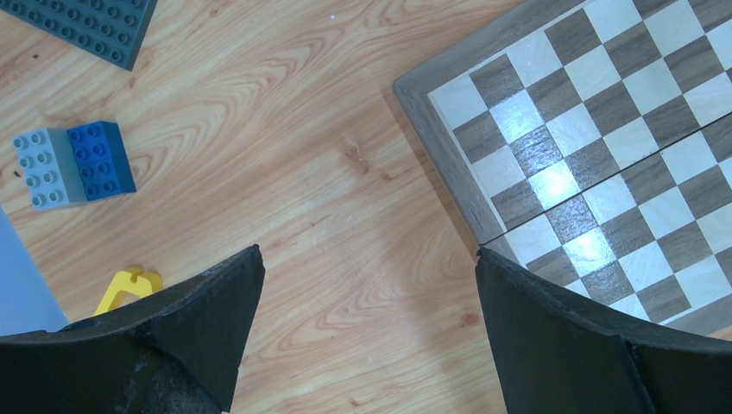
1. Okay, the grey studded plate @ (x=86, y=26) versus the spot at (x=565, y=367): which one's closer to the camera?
the spot at (x=565, y=367)
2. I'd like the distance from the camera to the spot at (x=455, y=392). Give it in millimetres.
330 millimetres
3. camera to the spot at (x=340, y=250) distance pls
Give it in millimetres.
326 millimetres
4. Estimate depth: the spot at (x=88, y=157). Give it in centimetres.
31.8 centimetres
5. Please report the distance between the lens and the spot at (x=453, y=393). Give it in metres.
0.330 metres
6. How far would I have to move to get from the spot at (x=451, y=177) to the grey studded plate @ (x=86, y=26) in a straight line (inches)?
13.1 inches
